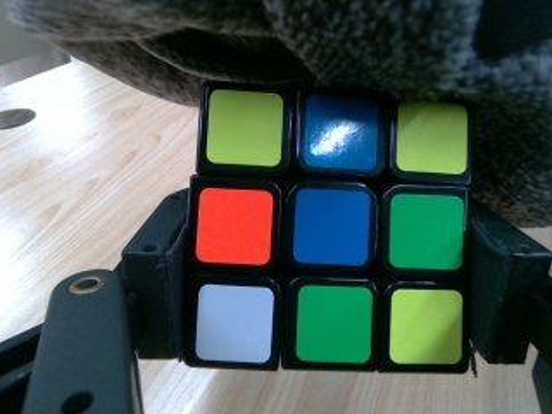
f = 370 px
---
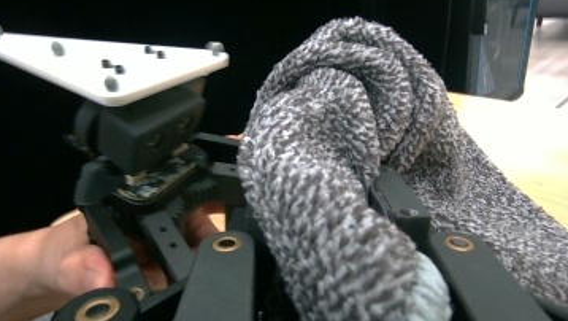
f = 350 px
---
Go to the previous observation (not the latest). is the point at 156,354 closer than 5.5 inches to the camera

yes

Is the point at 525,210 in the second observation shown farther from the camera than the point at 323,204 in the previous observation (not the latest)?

yes

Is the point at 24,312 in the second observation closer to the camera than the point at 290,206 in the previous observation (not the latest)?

no

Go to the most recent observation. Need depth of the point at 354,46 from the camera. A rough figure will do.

4 inches

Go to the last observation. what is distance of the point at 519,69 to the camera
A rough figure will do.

68 inches

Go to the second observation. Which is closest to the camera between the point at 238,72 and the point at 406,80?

the point at 406,80

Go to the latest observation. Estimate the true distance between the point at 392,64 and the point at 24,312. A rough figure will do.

11 inches

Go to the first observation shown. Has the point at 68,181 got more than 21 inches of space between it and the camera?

no

